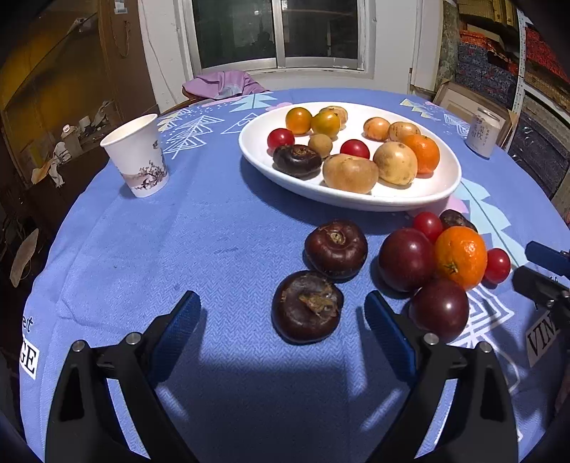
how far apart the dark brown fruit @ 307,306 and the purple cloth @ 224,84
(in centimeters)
108.1 centimeters

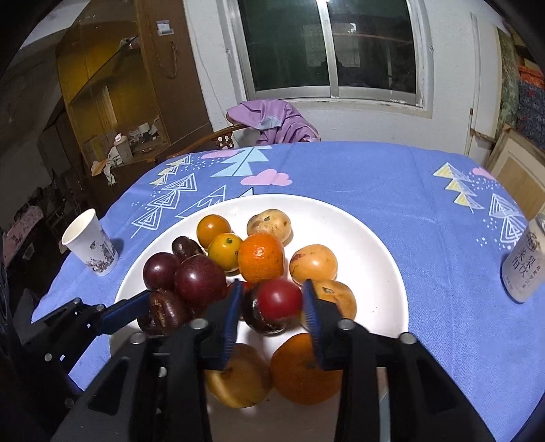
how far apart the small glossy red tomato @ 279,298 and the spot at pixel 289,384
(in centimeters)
5.1 centimeters

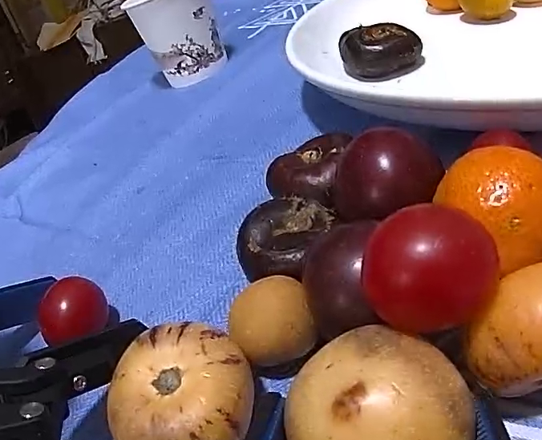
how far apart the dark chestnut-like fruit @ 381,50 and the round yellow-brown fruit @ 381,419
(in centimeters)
20.9 centimeters

